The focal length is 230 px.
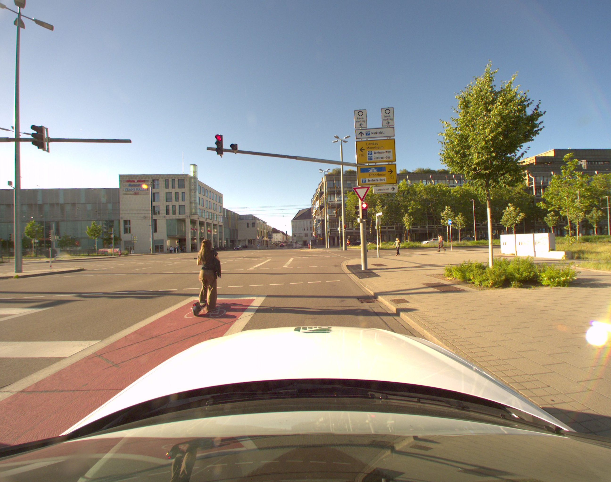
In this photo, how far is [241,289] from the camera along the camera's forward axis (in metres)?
7.21

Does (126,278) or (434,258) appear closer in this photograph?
(126,278)

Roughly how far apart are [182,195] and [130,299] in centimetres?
6508

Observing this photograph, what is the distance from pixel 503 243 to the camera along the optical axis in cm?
1624

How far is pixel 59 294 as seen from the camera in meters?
7.02

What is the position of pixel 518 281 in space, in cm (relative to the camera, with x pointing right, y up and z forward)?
(588, -117, 643)

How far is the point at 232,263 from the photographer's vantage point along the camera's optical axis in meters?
17.1

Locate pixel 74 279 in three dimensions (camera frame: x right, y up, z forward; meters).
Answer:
(-10.41, -1.72, 10.10)

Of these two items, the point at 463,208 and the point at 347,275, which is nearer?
the point at 347,275

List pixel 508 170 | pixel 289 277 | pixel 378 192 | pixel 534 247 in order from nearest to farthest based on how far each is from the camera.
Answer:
pixel 508 170
pixel 289 277
pixel 378 192
pixel 534 247

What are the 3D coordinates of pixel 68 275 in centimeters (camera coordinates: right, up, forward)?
(-1195, -177, 1133)

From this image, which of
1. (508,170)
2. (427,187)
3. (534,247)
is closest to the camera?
(508,170)

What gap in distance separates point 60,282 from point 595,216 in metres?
77.5

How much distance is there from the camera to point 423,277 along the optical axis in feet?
26.6

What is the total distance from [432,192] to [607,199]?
1835 inches

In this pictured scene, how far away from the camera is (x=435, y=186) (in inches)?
2330

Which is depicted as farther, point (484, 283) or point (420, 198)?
point (420, 198)

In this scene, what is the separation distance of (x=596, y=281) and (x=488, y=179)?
12.2 feet

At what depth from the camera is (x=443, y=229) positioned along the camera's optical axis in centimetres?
6849

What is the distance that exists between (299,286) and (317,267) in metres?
5.22

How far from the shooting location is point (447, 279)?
25.0 feet

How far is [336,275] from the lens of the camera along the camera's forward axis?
32.3 feet

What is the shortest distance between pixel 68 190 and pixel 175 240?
28083mm
